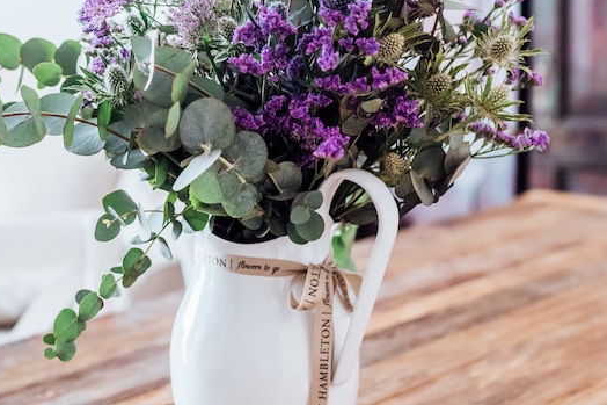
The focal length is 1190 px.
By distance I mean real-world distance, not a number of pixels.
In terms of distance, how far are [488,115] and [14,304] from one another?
1.54 m

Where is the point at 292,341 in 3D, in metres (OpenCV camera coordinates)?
(-0.01, 0.09, 0.82)

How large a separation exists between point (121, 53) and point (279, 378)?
24 cm

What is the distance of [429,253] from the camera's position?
1635 mm

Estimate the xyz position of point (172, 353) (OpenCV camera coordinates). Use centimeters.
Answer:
(-9, 11, 86)

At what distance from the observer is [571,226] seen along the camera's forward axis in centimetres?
182

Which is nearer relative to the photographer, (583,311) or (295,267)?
(295,267)

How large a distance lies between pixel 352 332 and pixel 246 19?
22 cm

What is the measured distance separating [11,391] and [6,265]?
59 cm

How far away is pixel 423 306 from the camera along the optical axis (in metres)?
1.38

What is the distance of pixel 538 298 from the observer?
1421 mm

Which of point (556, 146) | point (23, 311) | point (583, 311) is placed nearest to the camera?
point (583, 311)

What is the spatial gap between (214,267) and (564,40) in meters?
2.15

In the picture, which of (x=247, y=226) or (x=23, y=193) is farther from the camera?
(x=23, y=193)

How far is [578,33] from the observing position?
280 centimetres

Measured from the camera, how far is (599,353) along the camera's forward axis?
1217 mm

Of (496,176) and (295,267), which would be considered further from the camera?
(496,176)

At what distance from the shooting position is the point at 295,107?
74cm

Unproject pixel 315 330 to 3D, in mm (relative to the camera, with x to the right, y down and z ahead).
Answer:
(8, 87, 824)

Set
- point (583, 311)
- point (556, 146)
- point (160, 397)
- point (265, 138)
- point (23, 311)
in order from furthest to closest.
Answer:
point (556, 146) → point (23, 311) → point (583, 311) → point (160, 397) → point (265, 138)

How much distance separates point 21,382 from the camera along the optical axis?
3.67 feet

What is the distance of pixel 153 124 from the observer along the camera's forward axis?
0.74 meters

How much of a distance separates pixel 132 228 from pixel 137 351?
0.65 metres
